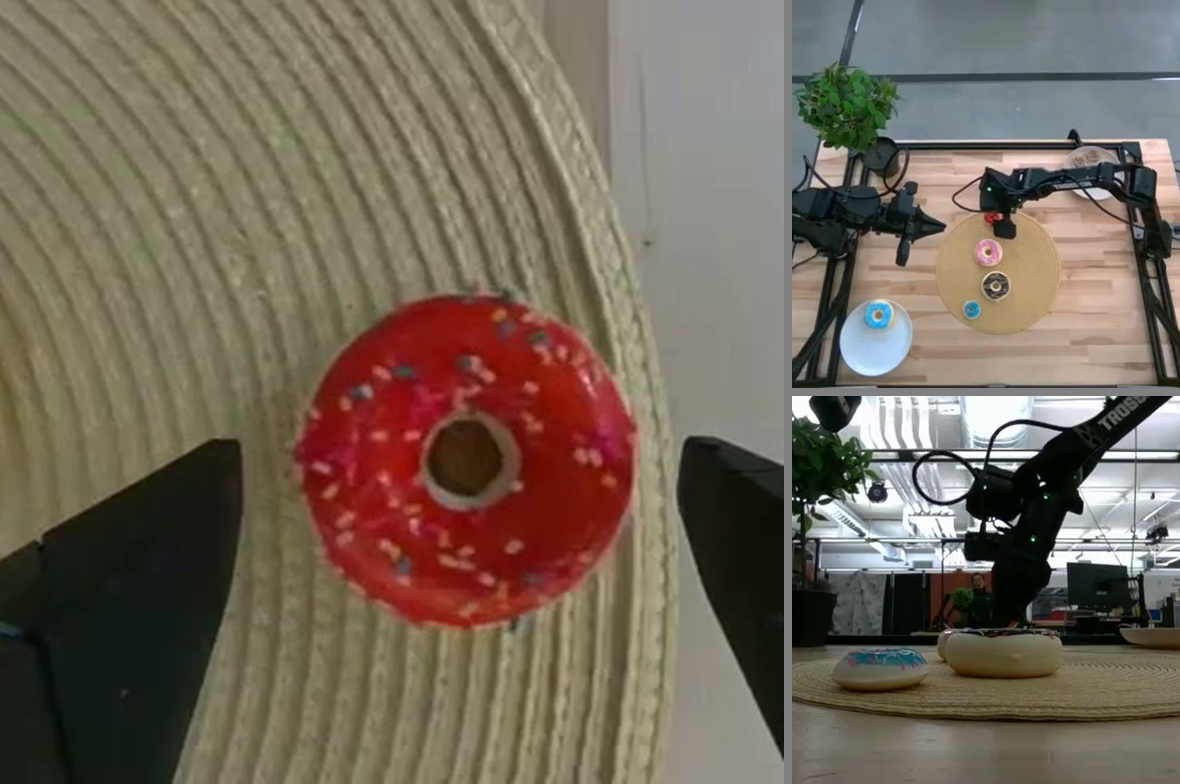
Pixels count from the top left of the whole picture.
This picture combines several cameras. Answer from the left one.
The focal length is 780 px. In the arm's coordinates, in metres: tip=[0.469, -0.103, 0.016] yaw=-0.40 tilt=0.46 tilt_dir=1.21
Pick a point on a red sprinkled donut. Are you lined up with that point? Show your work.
Red sprinkled donut: at (466, 458)
Where the gripper would land: (480, 477)
Error right in the image ~ -0.002 m
Error up in the image ~ 0.002 m
Image right, in the arm's axes = (cos(yaw), sin(yaw)) = (cos(-0.40), sin(-0.40)) = (0.921, -0.389)
Image up, in the arm's axes = (-sin(yaw), cos(yaw)) = (0.389, 0.921)
Move = error right * image right + error up * image up = -0.002 * (0.921, -0.389) + 0.002 * (0.389, 0.921) = (-0.001, 0.003) m
Goal = tip + move = (0.469, -0.103) + (-0.001, 0.003) = (0.468, -0.100) m
Length of the move = sqrt((-0.001)**2 + 0.003**2) = 0.003 m
Lined up (within 0.02 m)? 0.003 < 0.02, so yes
